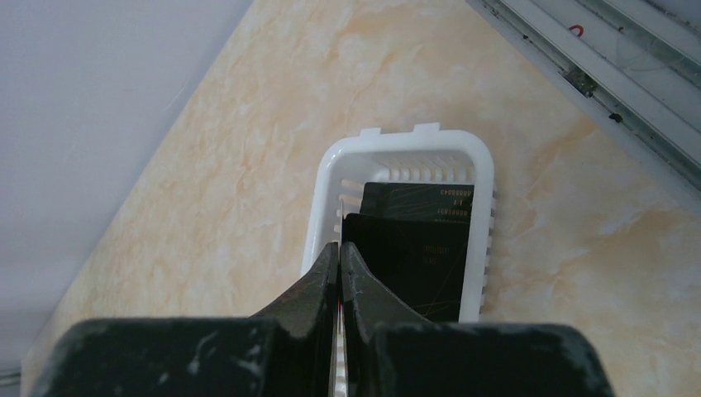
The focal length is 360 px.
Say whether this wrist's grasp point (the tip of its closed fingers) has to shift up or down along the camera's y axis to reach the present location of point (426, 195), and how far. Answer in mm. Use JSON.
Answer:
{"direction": "up", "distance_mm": 24}

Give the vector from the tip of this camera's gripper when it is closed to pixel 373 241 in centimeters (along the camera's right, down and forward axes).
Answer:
(1.7, 0.3, 6.1)

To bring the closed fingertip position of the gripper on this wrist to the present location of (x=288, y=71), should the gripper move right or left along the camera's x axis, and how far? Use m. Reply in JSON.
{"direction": "left", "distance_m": 0.053}

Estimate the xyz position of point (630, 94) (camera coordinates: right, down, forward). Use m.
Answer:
(0.127, -0.048, 0.161)

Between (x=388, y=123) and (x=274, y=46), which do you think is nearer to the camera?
(x=388, y=123)

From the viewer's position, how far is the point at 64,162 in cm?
46.0

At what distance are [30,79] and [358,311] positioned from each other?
46.8cm

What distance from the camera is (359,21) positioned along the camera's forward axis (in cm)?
27.8

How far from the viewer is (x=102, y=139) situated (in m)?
0.456

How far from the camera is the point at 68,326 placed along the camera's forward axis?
0.633 metres

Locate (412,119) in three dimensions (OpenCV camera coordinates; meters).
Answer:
(0.040, -0.053, 0.233)

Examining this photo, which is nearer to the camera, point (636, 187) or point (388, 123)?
point (636, 187)

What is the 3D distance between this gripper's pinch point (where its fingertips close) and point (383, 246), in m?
0.060

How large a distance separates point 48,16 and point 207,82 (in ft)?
0.491

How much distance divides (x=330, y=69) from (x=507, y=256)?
199mm

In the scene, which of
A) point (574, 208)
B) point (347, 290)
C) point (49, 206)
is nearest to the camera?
point (347, 290)

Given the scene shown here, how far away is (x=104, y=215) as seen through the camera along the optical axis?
1.842 feet

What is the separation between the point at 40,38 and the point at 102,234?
34.1 centimetres

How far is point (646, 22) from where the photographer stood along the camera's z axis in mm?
159

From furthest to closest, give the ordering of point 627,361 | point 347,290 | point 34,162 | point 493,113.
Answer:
1. point 34,162
2. point 493,113
3. point 627,361
4. point 347,290

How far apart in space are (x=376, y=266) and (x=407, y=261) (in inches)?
0.80

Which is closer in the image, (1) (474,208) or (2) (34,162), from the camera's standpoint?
(1) (474,208)

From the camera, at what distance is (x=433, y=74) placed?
22.8 cm

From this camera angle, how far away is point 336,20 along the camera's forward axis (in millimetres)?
296

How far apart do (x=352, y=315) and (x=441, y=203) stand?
5.13 inches

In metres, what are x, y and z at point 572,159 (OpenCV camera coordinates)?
(0.106, -0.020, 0.170)

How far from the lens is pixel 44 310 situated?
0.696m
